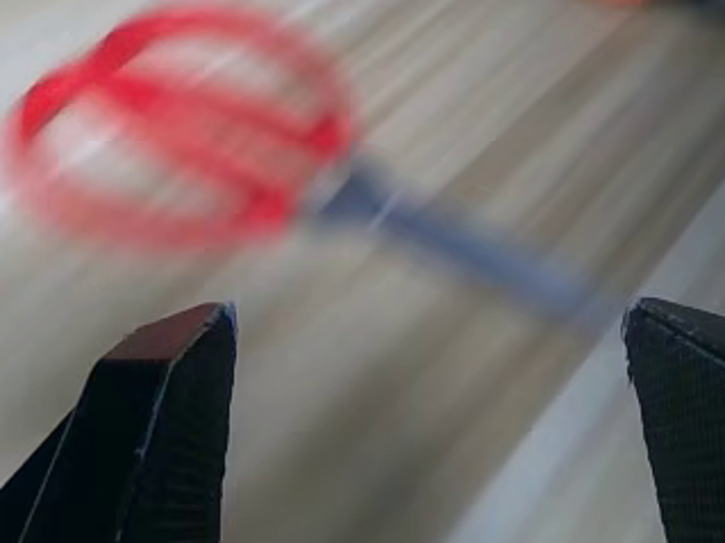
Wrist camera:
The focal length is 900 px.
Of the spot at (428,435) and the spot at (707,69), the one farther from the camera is the spot at (707,69).
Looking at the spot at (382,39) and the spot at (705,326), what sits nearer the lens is the spot at (705,326).
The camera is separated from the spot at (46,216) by 23 centimetres.
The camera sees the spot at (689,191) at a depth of 24 centimetres.
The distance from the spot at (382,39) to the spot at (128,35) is 8 centimetres.
